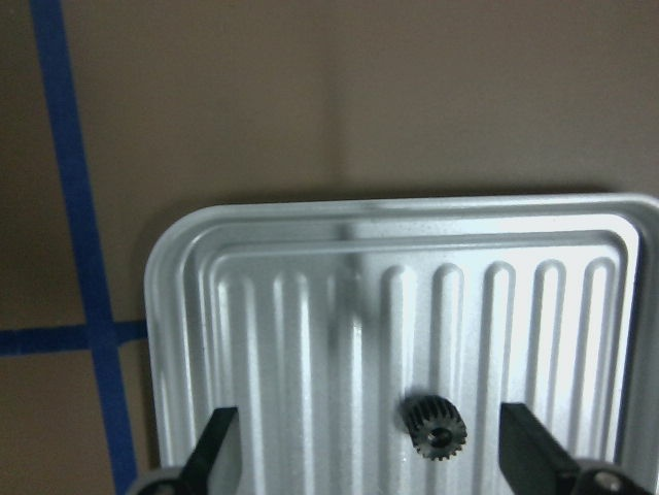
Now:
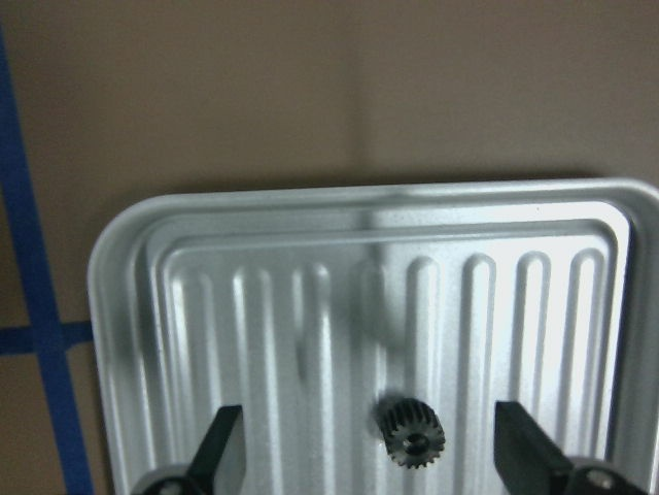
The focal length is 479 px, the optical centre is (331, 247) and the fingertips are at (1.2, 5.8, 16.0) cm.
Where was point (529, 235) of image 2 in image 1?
[546, 244]
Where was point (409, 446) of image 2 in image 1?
[433, 439]
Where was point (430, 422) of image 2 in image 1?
[454, 417]
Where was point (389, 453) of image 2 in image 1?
[415, 445]
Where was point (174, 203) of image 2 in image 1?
[224, 214]
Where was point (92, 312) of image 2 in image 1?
[147, 313]
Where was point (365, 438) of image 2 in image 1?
[391, 432]
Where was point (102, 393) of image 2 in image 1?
[153, 387]
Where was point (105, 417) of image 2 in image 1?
[156, 409]
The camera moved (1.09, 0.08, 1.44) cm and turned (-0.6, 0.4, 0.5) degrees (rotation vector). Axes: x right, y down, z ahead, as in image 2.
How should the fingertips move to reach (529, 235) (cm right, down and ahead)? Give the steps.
Match in image 1: (546, 244)
Lens distortion: small
Corrected for the turn = (546, 244) rotated by (0.6, -0.4, -0.5) degrees = (542, 237)
Shift in x = 542 - 529 = 13 px
Pixels from centre = 542 - 331 = 211 px
Depth = (focal length × move right - pixels from centre × move ahead) / shift = (479 × 1.09 - 211 × 1.44) / 13 = (522.11 - 303.84) / 13 = 218.27 / 13 = 16.8 cm
Right of the camera = (x - centre x) × depth / focal length = (529 - 331) × 16.8 / 479 = 6.9 cm
Down from the camera = (y - centre y) × depth / focal length = (235 - 247) × 16.8 / 479 = -0.4 cm
Offset = (right, down, depth) - fingertips = (6.9, -0.4, 16.8) - (1.2, 5.8, 16.0) = (5.7, -6.2, 0.8) cm
If I closed now, would that point be between the fingertips? no
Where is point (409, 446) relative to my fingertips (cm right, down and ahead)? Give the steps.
Match in image 1: (433, 439)
Lens distortion: small
Corrected for the turn = (433, 439) rotated by (0.6, -0.4, -0.5) degrees = (431, 432)
Shift in x = 431 - 409 = 22 px
Pixels from centre = 431 - 331 = 100 px
Depth = (focal length × move right - pixels from centre × move ahead) / shift = (479 × 1.09 - 100 × 1.44) / 22 = (522.11 - 144) / 22 = 378.11 / 22 = 17.2 cm
Right of the camera = (x - centre x) × depth / focal length = (409 - 331) × 17.2 / 479 = 2.8 cm
Down from the camera = (y - centre y) × depth / focal length = (446 - 247) × 17.2 / 479 = 7.1 cm
Offset = (right, down, depth) - fingertips = (2.8, 7.1, 17.2) - (1.2, 5.8, 16.0) = (1.6, 1.3, 1.2) cm
If I closed now, would that point be between the fingertips? maybe
